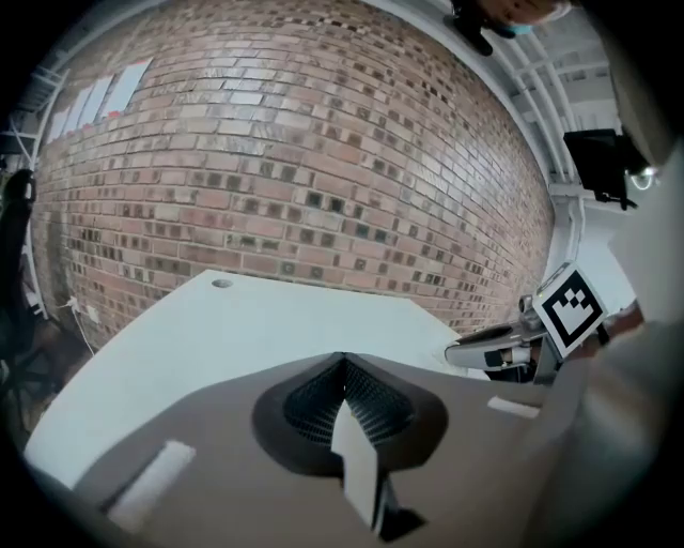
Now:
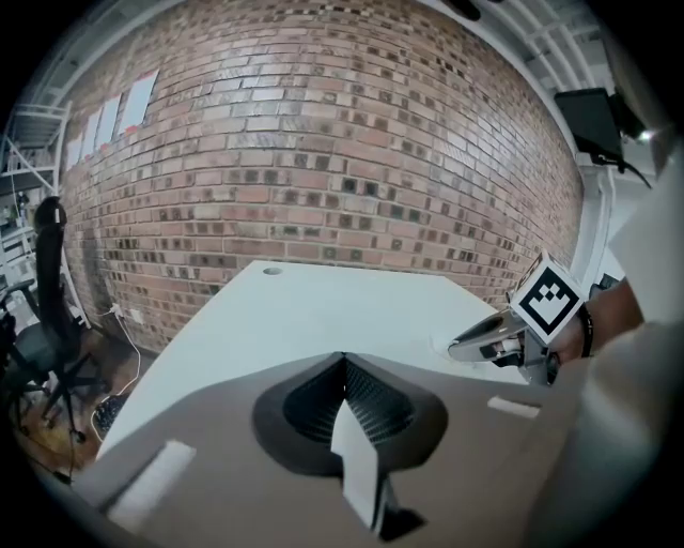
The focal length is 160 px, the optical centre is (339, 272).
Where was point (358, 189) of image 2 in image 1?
[323, 205]
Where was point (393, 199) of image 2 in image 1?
[359, 217]
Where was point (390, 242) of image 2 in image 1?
[353, 261]
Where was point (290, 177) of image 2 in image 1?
[253, 185]
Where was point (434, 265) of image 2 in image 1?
[399, 287]
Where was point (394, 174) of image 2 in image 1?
[363, 192]
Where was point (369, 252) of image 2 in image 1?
[330, 270]
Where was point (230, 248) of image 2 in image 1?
[185, 254]
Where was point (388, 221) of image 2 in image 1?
[352, 239]
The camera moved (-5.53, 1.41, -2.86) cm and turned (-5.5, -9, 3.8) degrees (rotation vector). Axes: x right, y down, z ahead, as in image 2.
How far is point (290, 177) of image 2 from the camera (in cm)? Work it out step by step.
Match in image 1: (253, 185)
Lens distortion: too large to triangulate
Depth ≈ 46.2 cm
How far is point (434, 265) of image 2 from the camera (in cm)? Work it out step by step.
Match in image 1: (399, 287)
Lens distortion: too large to triangulate
Depth ≈ 65.2 cm
